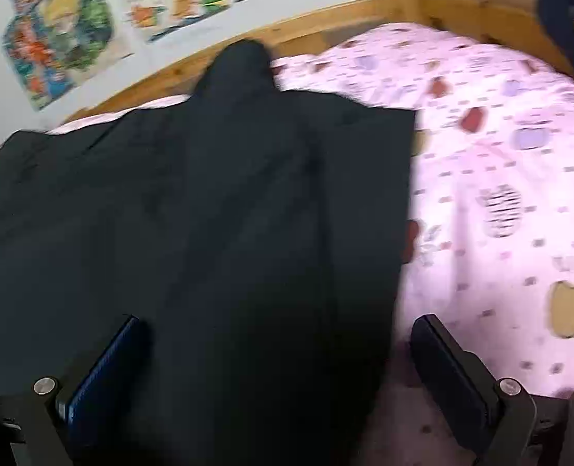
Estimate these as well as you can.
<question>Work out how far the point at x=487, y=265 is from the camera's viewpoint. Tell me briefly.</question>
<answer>About 3.3 inches from the camera.</answer>
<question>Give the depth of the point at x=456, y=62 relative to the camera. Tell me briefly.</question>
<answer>Its depth is about 7.0 inches.</answer>
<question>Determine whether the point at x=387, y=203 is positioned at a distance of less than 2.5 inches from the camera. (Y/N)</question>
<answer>N</answer>
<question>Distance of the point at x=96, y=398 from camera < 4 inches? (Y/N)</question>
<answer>Y</answer>
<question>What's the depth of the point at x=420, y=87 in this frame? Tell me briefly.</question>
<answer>About 6.9 inches from the camera.</answer>
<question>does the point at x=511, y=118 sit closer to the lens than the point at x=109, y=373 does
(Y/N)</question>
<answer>N</answer>
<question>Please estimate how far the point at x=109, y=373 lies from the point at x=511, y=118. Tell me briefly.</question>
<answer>Around 7.7 inches, point to point.</answer>
